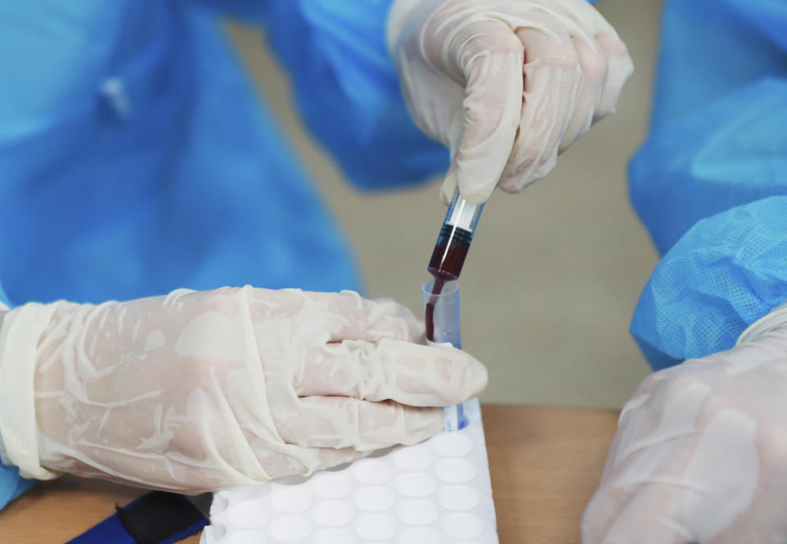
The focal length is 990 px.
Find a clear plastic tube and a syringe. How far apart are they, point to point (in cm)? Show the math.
Clear plastic tube: at (447, 337), depth ≈ 34.0 cm
Syringe: at (452, 249), depth ≈ 34.0 cm
Difference across the image ≈ 3.0 cm
Depth difference = 34.0 - 34.0 = 0.0 cm
Straight-line distance = sqrt(difference across the image^2 + depth difference^2) = sqrt(3.0^2 + 0.0^2) = 3.0 cm
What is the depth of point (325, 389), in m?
0.31
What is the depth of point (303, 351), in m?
0.31
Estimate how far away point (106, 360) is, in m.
0.32
